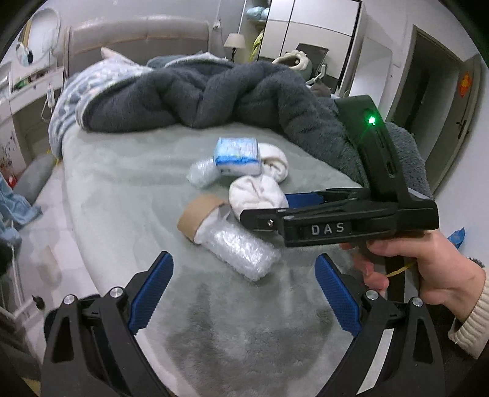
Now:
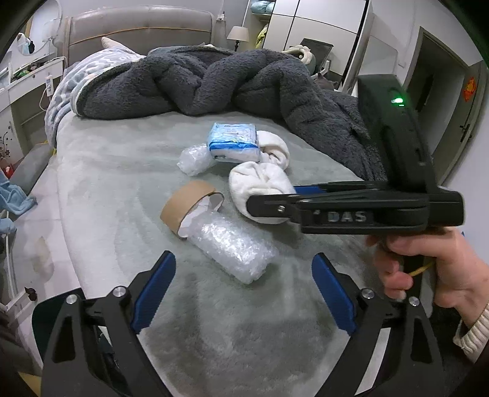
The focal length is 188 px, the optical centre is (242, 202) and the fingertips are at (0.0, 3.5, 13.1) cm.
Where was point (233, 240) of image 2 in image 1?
[242, 244]
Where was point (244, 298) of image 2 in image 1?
[253, 293]
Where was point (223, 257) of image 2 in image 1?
[234, 259]
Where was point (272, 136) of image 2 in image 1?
[272, 149]
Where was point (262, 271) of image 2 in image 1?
[267, 269]
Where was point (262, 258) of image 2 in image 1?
[267, 258]
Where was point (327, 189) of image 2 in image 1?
[323, 195]
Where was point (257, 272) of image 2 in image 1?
[263, 270]
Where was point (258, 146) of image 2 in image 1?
[260, 159]
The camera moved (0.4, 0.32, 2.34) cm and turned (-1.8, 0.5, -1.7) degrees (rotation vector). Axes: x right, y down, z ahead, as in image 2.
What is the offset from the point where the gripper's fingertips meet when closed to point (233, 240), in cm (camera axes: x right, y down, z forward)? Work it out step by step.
Match in image 1: (242, 244)
Lens distortion: small
With the camera's turn undone = (242, 244) rotated by (1.8, -0.5, 1.7) degrees = (239, 238)
Shift in x = 239 - 233 = 6 px, too small to triangulate
Depth by eye ≈ 13.4 cm
Right of the camera = (x - centre x) × depth / focal length = (233 - 242) × 13.4 / 188 = -0.6 cm
Down from the camera = (y - centre y) × depth / focal length = (240 - 202) × 13.4 / 188 = 2.7 cm
Offset = (right, down, depth) - fingertips = (-0.6, 2.7, 13.4) - (0.0, 3.5, 13.1) = (-0.6, -0.8, 0.3) cm
Between the fingers? maybe
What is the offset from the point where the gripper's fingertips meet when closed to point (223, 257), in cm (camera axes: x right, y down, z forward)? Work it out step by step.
Match in image 1: (234, 259)
Lens distortion: small
With the camera's turn undone = (234, 259) rotated by (1.8, -0.5, 1.7) degrees = (231, 252)
Shift in x = 231 - 223 = 8 px, too small to triangulate
Depth by eye ≈ 13.2 cm
Right of the camera ≈ -1.4 cm
Down from the camera ≈ 4.0 cm
Offset = (right, down, depth) - fingertips = (-1.4, 4.0, 13.2) - (0.0, 3.5, 13.1) = (-1.4, 0.5, 0.1) cm
Between the fingers? yes
